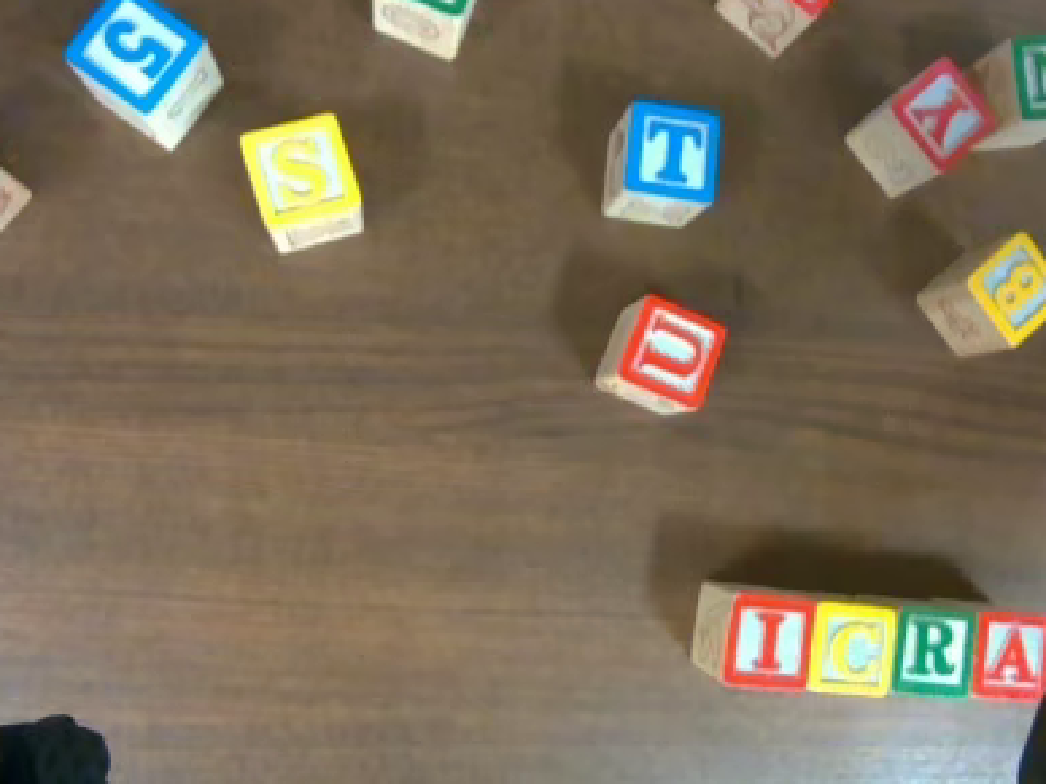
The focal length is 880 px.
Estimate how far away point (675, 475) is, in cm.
31.7
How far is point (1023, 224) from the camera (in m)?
0.342
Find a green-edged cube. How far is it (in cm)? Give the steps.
Pixel: (934, 634)
Opposite edges: (931, 695), (938, 606)
Apparent size = √((938 - 931)² + (695 - 606)²) = 89 px
Real size ≈ 3.0 cm
Distance from the camera = focal length · real size / apparent size = 880 · 3.0 / 89 = 29.7 cm
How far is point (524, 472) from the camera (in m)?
0.308
